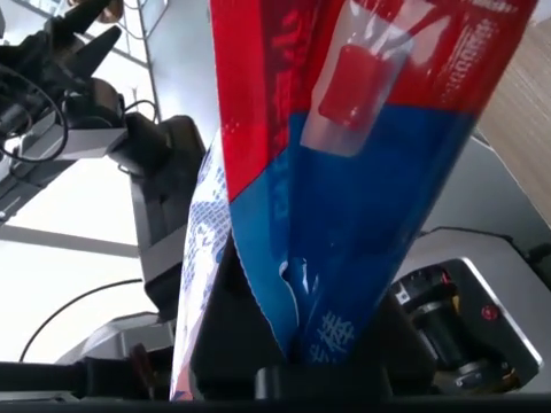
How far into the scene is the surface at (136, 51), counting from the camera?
~2941 millimetres
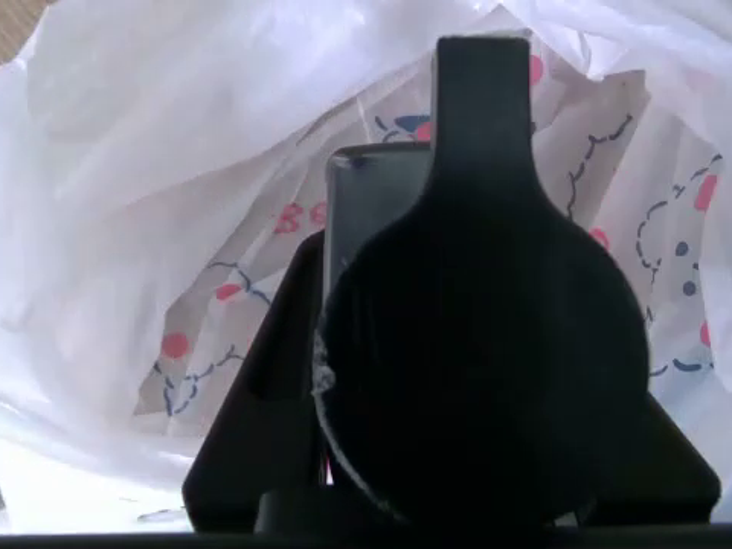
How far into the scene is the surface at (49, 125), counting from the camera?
~202 millimetres
